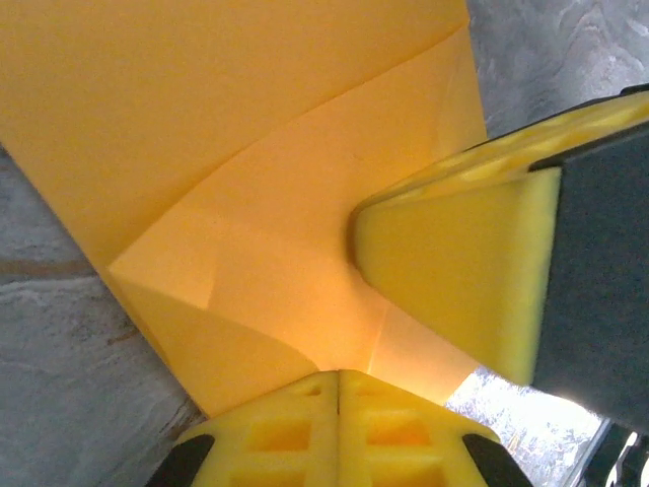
**Question:** Compute the norm of the vector from the surface at (119,316) to the paper at (254,153). (in centimetres) Number only.
**Answer:** 3.5

**Question:** Where along the depth axis is the surface at (258,309), counting from the camera (centimetres)? Number only.
**Answer:** 7.6

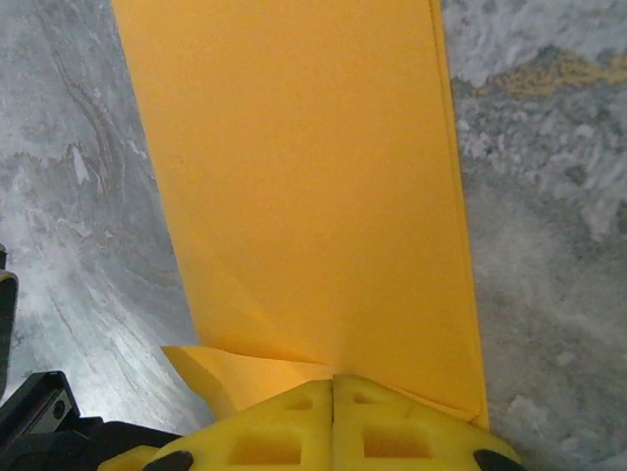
**Question:** Compute the norm of the vector from the surface at (264,247) to the table at (572,216). (in centimetres) Number only.
**Answer:** 6.6

**Question:** Where along the depth axis is the table at (572,216), counting from the camera (centimetres)? Number only.
**Answer:** 5.2

